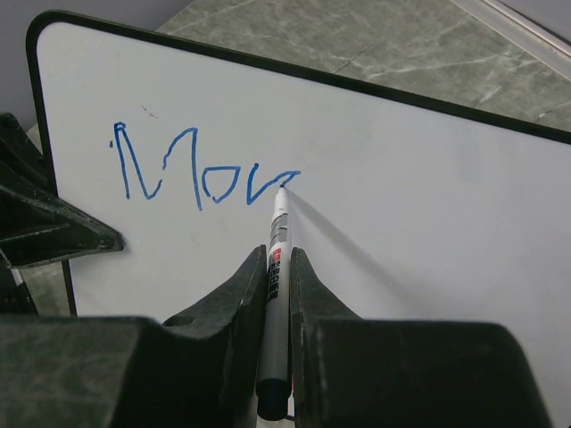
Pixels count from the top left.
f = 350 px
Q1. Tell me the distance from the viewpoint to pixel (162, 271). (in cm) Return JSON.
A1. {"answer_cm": 25.6}

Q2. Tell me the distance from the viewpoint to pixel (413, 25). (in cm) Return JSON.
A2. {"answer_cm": 47.7}

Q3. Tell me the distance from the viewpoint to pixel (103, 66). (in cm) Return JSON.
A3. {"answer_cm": 19.4}

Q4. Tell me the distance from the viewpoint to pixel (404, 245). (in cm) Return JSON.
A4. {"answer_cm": 20.1}

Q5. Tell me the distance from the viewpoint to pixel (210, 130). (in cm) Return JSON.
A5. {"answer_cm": 19.7}

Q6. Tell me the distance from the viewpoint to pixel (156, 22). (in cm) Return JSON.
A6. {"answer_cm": 60.5}

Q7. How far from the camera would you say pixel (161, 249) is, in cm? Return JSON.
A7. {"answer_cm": 24.5}

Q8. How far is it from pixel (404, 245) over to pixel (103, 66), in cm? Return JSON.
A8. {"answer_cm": 19.7}

